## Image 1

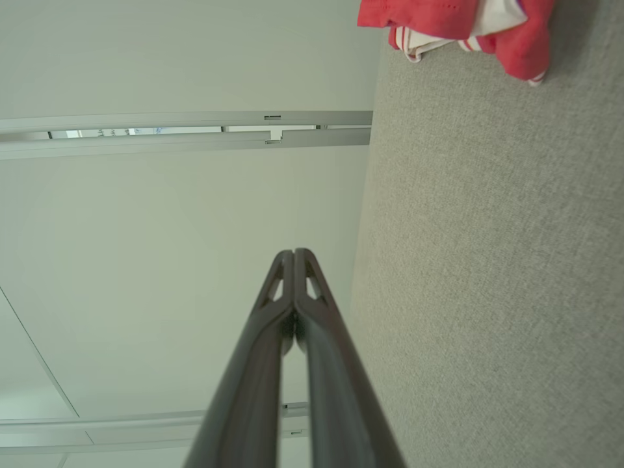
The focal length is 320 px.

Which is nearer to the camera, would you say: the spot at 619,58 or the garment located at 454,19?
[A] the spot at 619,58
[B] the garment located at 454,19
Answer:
[A] the spot at 619,58
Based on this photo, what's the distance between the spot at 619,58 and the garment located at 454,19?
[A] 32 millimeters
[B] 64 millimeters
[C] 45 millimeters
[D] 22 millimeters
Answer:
[B] 64 millimeters
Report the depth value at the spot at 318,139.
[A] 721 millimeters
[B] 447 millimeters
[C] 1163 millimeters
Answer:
[A] 721 millimeters
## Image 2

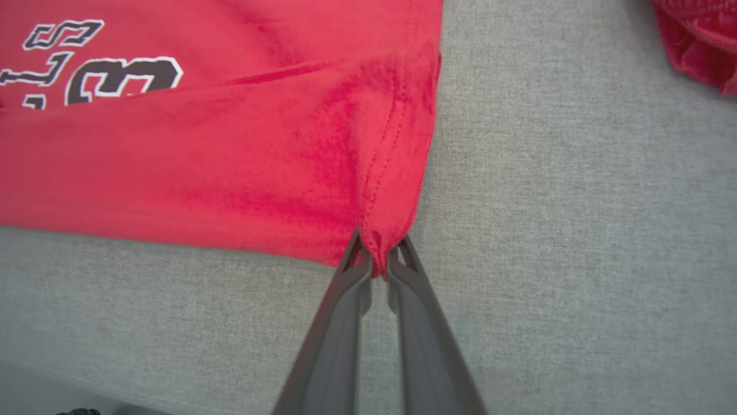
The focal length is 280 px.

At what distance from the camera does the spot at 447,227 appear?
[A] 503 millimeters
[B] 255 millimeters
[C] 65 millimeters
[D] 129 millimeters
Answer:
[D] 129 millimeters
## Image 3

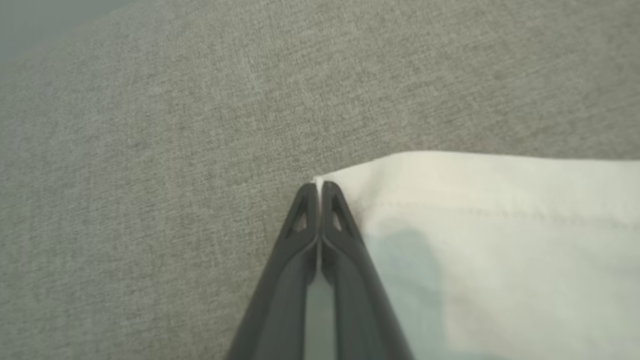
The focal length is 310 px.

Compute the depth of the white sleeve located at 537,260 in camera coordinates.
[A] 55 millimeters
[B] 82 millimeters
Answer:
[B] 82 millimeters
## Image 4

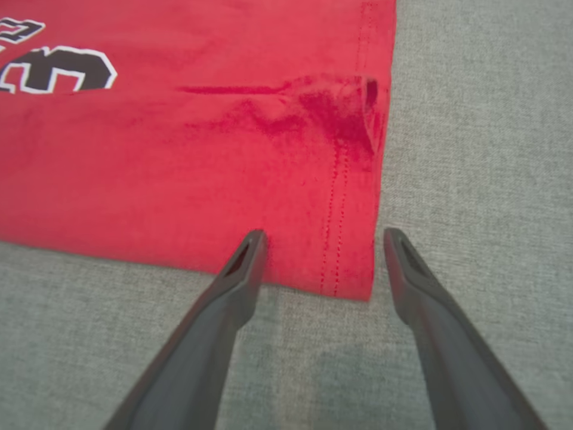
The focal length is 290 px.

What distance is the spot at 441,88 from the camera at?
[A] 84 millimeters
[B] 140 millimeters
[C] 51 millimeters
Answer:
[B] 140 millimeters
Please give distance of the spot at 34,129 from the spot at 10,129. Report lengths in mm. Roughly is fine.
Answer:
14 millimeters
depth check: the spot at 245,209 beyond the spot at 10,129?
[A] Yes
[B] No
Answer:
[B] No
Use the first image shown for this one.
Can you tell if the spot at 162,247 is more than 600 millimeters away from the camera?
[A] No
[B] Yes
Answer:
[B] Yes
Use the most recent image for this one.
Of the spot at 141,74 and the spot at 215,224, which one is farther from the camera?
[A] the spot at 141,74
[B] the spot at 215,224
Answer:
[A] the spot at 141,74
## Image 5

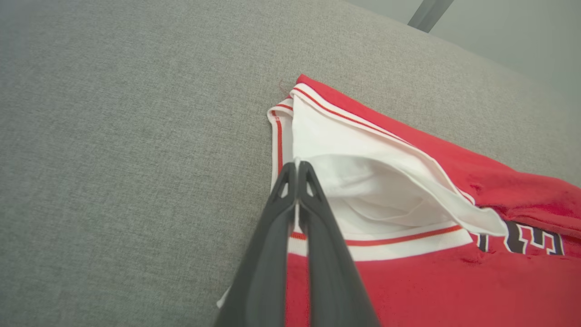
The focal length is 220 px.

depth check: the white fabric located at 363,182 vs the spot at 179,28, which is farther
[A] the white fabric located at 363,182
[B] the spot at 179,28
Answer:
[B] the spot at 179,28
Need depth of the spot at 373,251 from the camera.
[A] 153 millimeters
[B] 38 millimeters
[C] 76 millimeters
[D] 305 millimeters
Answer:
[A] 153 millimeters
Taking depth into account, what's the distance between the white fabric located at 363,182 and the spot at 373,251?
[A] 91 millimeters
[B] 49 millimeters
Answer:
[B] 49 millimeters
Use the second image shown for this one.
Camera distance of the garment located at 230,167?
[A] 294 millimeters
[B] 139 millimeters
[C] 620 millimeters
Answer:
[B] 139 millimeters
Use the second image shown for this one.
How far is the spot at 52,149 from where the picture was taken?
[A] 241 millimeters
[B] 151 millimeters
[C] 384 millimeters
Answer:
[B] 151 millimeters
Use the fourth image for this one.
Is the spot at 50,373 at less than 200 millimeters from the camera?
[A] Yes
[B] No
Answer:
[A] Yes
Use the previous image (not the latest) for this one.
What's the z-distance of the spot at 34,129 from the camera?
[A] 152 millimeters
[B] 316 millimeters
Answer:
[A] 152 millimeters
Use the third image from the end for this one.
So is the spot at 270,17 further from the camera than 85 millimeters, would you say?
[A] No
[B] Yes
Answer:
[B] Yes
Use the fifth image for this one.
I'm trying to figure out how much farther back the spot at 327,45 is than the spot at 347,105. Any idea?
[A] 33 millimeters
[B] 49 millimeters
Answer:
[B] 49 millimeters
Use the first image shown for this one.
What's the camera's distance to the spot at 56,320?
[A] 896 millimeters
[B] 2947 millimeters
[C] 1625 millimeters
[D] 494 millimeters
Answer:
[A] 896 millimeters
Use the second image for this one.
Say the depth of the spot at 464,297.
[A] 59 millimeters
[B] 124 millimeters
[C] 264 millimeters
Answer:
[B] 124 millimeters
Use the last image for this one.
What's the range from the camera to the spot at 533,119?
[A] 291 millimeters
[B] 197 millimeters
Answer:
[A] 291 millimeters
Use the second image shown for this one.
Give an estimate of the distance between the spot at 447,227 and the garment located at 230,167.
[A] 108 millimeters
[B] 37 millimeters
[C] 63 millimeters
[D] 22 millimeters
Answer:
[A] 108 millimeters
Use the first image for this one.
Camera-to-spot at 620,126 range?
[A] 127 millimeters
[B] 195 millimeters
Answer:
[A] 127 millimeters
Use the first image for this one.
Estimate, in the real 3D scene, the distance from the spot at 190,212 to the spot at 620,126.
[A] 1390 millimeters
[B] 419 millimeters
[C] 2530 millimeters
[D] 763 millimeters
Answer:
[D] 763 millimeters
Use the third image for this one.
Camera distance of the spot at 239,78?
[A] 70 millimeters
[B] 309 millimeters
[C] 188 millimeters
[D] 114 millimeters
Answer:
[D] 114 millimeters
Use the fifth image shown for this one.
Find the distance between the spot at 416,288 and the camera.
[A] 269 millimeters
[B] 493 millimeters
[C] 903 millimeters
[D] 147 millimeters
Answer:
[D] 147 millimeters
